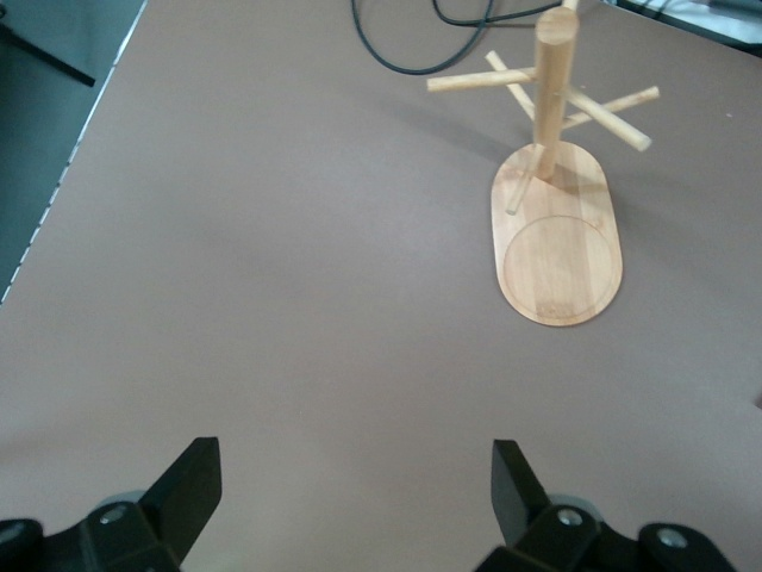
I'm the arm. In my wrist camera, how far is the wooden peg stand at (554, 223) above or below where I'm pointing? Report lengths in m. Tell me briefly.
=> That's 0.108 meters up, gripper frame.
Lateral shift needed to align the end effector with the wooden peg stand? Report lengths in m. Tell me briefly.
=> 0.207 meters right, approximately.
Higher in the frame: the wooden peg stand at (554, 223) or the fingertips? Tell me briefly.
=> In the frame, the wooden peg stand at (554, 223) appears higher than the fingertips.
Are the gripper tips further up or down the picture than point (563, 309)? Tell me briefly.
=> In the picture, the gripper tips appear further down.
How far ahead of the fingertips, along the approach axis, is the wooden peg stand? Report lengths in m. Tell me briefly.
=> Looks like 0.383 meters.
